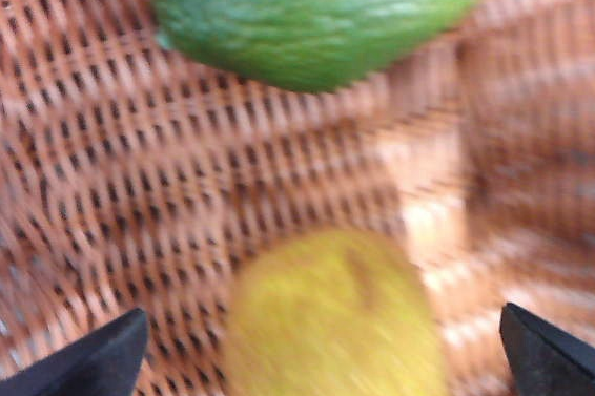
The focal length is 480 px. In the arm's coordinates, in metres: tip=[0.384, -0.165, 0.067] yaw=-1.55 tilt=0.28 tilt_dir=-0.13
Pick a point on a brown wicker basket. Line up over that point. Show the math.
Brown wicker basket: pixel (144, 167)
Going straight down, the gripper lands at: (330, 319)
Error right in the picture ~ -0.054 m
Error up in the picture ~ 0.040 m
Picture right, in the arm's axes = (cos(yaw), sin(yaw)) = (cos(-1.55), sin(-1.55)) = (0.021, -1.000)
Picture up, in the arm's axes = (-sin(yaw), cos(yaw)) = (1.000, 0.021)
Move = error right * picture right + error up * picture up = -0.054 * (0.021, -1.000) + 0.040 * (1.000, 0.021) = (0.039, 0.055) m
Goal = tip + move = (0.384, -0.165) + (0.039, 0.055) = (0.423, -0.110) m
Distance to move = sqrt(0.039**2 + 0.055**2) = 0.067 m
Lined up to begin with (within 0.02 m)? 0.067 >= 0.02, so no
